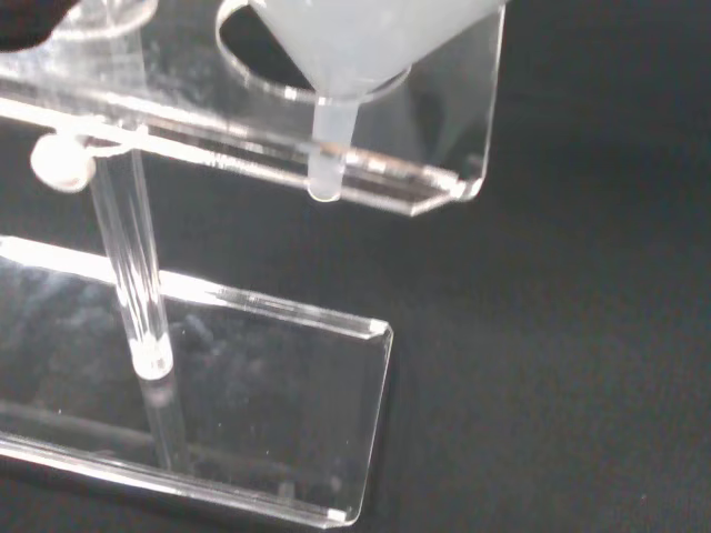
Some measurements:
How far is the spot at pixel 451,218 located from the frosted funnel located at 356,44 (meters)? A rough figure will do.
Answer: approx. 0.26 m
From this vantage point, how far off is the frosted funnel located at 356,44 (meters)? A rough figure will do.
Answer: approx. 0.12 m
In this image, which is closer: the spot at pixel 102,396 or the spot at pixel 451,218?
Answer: the spot at pixel 102,396
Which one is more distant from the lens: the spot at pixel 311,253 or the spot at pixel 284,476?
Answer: the spot at pixel 311,253
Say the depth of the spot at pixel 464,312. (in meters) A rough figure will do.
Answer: approx. 0.34 m
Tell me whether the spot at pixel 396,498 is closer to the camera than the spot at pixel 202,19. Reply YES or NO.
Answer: NO
